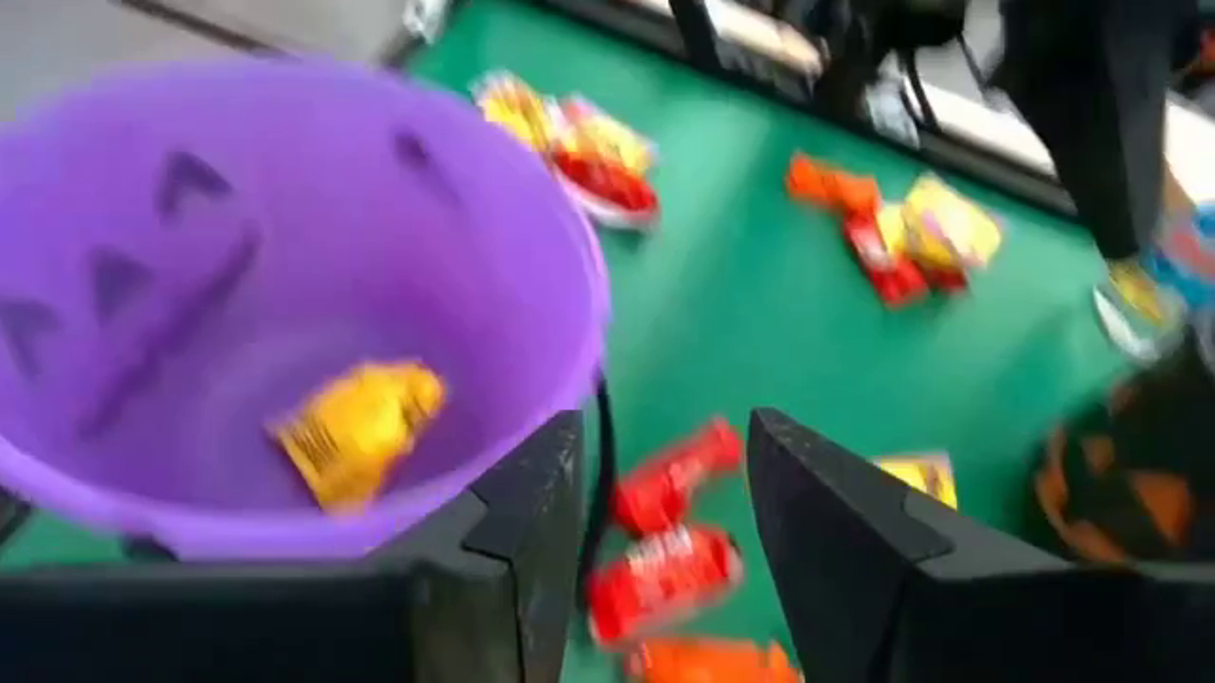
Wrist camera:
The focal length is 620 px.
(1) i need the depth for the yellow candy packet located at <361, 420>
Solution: Around 25.1 cm.
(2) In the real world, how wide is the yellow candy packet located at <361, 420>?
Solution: Around 4.2 cm.
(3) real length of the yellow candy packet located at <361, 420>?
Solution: Around 6.6 cm.
